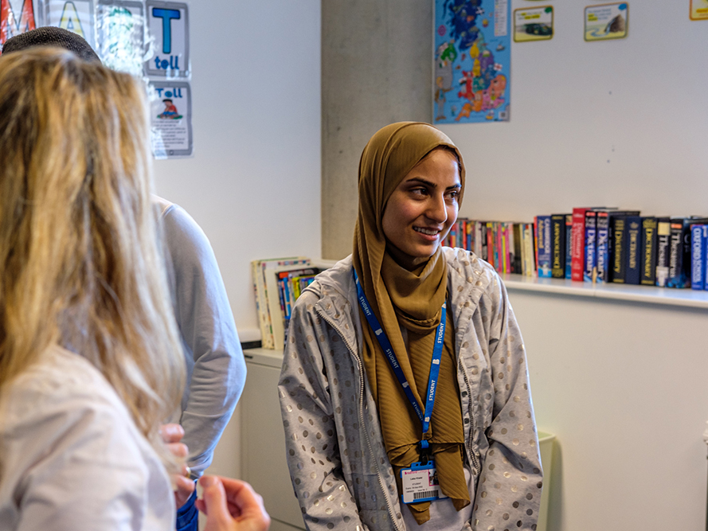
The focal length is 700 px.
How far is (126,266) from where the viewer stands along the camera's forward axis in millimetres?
726

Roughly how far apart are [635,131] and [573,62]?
0.46 metres

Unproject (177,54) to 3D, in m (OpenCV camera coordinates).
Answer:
(-0.82, -0.99, 3.29)

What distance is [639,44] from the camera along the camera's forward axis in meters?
3.00

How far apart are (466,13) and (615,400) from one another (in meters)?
2.03

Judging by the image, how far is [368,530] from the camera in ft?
5.44

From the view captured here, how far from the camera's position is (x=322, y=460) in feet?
5.49

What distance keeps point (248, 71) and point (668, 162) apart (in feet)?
6.66

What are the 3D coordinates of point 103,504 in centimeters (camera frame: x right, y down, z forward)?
(-22, 21, 62)

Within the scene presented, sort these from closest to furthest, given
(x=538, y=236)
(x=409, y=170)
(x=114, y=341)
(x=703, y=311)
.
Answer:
(x=114, y=341) → (x=409, y=170) → (x=703, y=311) → (x=538, y=236)

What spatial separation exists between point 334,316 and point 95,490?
3.57 ft

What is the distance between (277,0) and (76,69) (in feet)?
10.2

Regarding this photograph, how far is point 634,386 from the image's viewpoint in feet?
8.86

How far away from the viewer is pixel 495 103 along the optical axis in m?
3.51

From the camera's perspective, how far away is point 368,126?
12.2ft

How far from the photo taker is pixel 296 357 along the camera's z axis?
1697mm

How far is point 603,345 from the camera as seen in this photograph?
9.14 feet

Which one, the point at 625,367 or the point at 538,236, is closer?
the point at 625,367

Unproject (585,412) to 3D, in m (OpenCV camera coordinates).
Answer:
(0.94, 0.60, 2.85)

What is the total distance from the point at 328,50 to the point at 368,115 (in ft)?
1.46

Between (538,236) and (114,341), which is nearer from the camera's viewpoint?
(114,341)

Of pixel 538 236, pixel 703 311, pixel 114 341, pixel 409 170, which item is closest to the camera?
pixel 114 341

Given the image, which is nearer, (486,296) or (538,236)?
(486,296)
